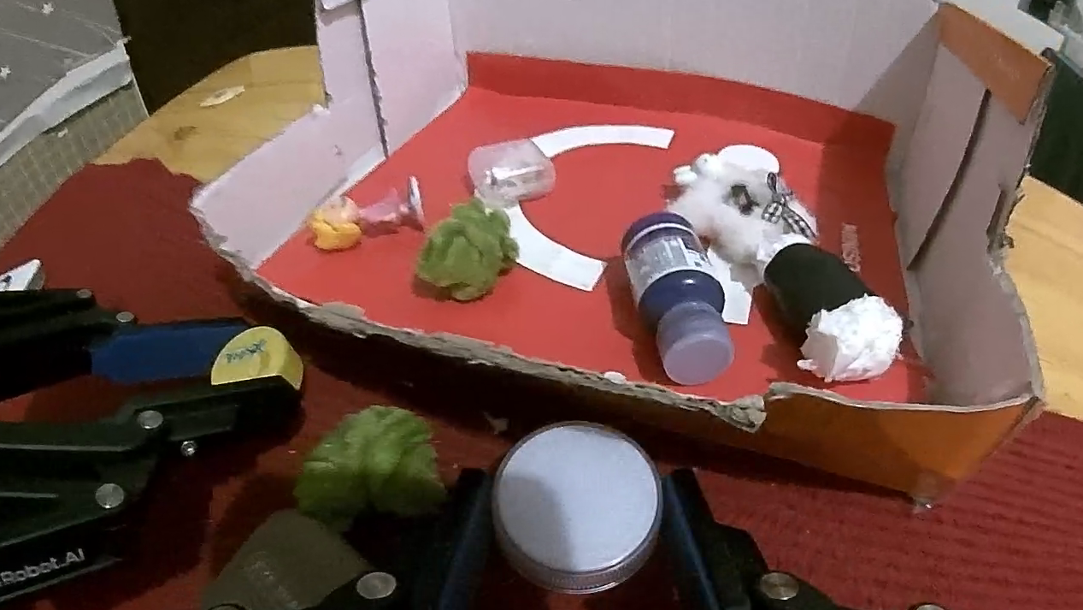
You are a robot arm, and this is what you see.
1. How wide does the hand have to open to take the silver-rimmed lid at 577,506? In cm, please. Answer in JSON.
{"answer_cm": 3.5}
2. Range to the silver-rimmed lid at 577,506? In cm, please. Answer in JSON.
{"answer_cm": 10.5}
